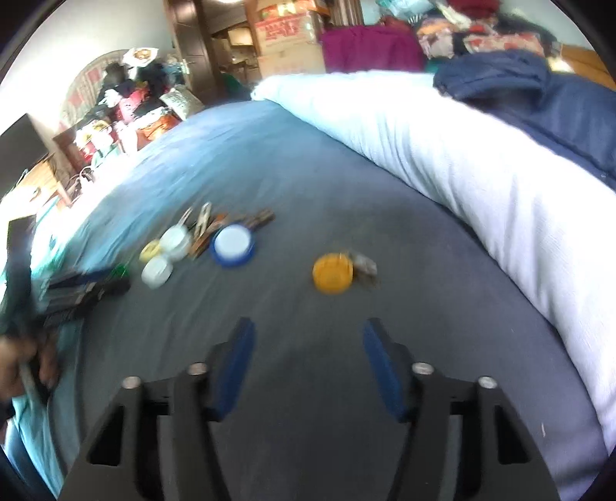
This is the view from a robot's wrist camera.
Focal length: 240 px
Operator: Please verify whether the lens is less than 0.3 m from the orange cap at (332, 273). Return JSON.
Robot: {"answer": true}
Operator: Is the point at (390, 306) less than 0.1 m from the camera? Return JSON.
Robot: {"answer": false}
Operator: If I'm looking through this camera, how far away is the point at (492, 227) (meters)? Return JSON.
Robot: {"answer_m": 0.134}
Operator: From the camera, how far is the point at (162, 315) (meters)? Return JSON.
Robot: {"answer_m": 0.168}
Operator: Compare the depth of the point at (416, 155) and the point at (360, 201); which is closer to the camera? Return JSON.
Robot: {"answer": "point at (416, 155)"}
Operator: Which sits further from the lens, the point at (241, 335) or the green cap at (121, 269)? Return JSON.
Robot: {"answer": "green cap at (121, 269)"}
